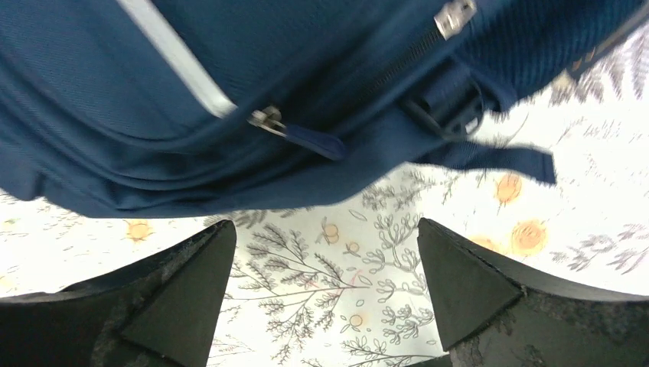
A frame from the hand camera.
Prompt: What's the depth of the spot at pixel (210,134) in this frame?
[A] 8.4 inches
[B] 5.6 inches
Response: B

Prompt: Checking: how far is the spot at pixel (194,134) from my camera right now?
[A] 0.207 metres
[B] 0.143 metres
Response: B

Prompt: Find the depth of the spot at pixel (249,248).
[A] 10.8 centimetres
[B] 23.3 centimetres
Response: B

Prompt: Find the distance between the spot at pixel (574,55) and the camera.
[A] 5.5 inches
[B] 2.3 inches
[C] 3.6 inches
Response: A

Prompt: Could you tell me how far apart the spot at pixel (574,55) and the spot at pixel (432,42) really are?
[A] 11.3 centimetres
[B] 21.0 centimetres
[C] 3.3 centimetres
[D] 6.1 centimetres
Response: D

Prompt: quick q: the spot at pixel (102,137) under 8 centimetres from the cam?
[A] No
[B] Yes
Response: A

